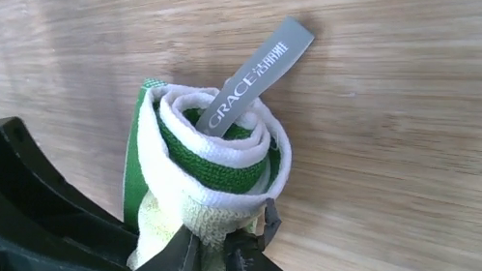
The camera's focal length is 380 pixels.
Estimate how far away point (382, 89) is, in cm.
12.5
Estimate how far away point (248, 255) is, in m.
0.106
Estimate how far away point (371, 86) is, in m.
0.127
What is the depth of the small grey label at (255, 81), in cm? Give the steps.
Actual span ≈ 1.2 cm
Edge pixels: (240, 68), (265, 90)
Apparent span = √((265 - 240)² + (90 - 68)²) = 33 px
Distance from the camera = focal length · actual span / apparent span = 380 · 1.2 / 33 = 13.8 cm
